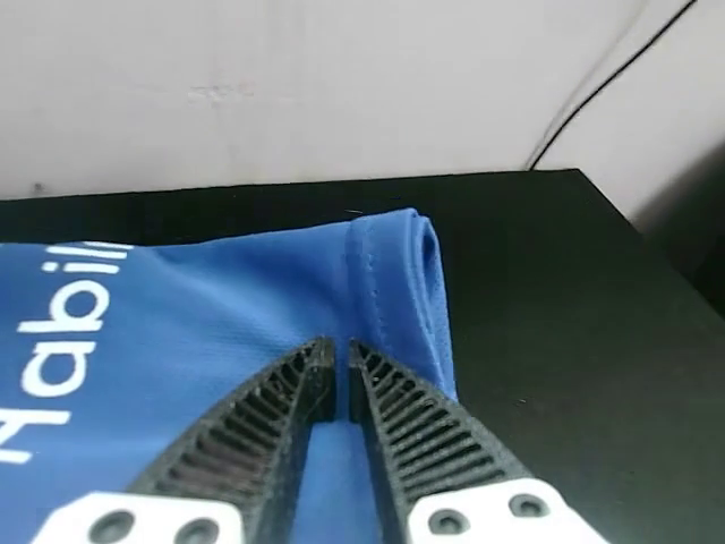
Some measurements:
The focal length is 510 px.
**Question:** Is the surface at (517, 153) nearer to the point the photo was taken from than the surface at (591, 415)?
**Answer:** no

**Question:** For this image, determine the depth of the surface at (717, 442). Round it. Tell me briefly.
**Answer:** Roughly 24 centimeters from the viewpoint.

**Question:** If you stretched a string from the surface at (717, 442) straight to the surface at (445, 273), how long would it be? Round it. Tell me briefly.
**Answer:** The distance is about 15 centimeters.

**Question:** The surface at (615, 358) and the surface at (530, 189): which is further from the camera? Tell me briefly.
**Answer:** The surface at (530, 189), by depth.

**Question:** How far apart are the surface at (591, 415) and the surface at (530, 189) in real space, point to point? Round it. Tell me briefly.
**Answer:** Just about 15 centimeters.

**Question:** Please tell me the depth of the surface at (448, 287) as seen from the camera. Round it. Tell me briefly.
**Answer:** Approximately 27 centimeters.

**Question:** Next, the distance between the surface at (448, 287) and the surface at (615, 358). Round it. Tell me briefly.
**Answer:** Somewhere around 9 centimeters.

